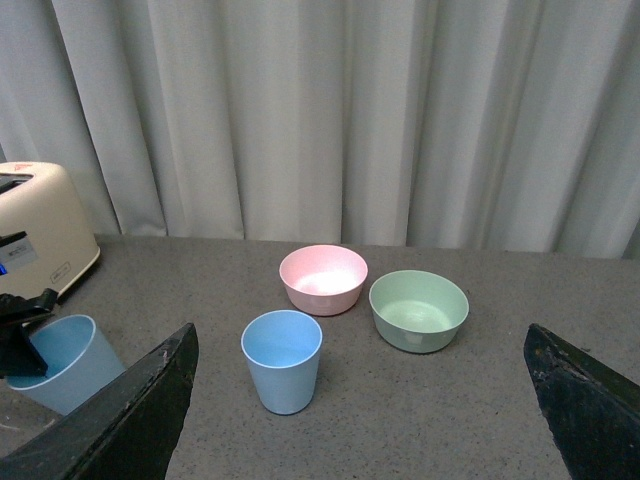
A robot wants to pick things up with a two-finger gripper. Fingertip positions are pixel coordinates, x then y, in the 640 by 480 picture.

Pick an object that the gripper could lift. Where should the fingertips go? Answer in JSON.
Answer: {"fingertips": [[237, 361], [328, 353]]}

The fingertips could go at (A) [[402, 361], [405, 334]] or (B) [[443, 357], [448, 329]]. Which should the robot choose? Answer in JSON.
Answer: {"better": "A", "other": "blocked"}

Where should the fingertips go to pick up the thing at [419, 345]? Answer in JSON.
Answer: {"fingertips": [[434, 364], [440, 325]]}

